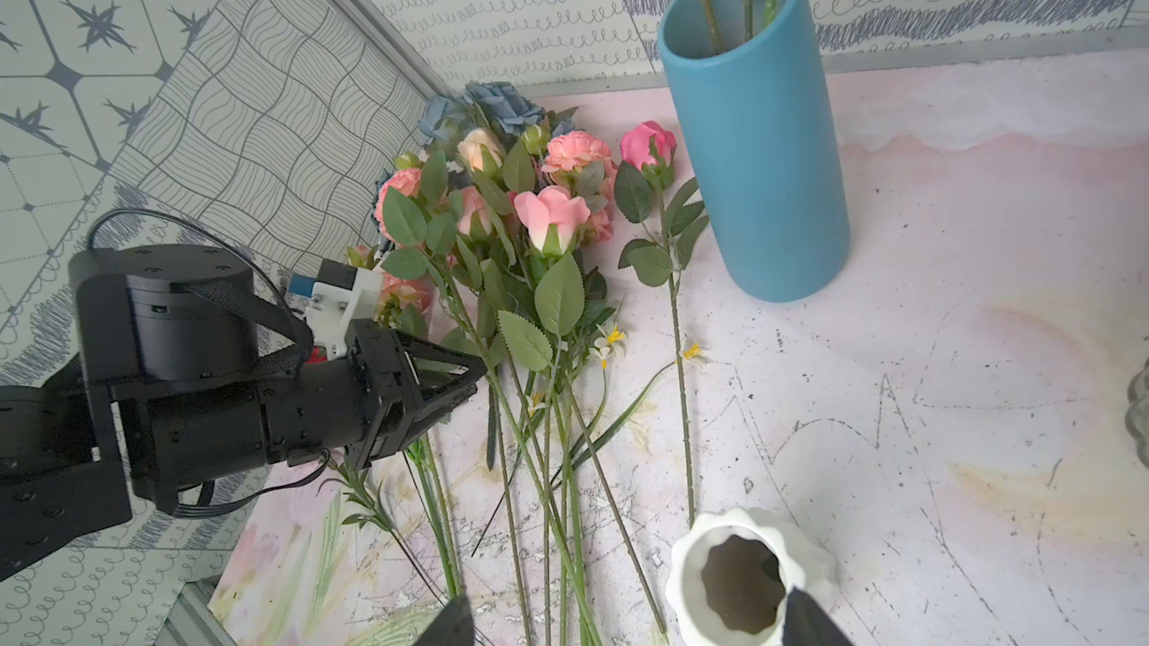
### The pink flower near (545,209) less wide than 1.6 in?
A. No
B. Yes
A

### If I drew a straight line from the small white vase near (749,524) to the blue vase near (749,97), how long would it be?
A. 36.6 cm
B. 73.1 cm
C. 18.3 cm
C

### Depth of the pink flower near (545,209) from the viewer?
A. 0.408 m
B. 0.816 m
A

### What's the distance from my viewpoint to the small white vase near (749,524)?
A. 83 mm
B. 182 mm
B

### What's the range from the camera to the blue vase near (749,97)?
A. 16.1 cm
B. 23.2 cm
B

